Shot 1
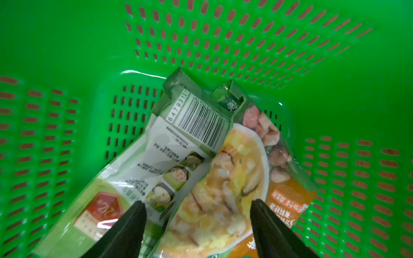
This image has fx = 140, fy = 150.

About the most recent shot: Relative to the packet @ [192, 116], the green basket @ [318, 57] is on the right in the image.
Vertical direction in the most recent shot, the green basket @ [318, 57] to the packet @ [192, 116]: down.
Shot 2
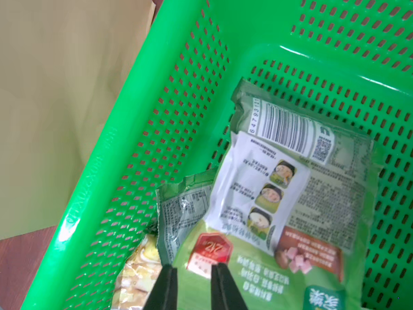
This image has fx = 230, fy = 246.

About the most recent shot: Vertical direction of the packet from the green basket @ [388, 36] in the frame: down
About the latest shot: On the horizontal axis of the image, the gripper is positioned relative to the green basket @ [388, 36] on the left.
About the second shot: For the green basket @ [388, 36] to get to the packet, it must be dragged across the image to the left.
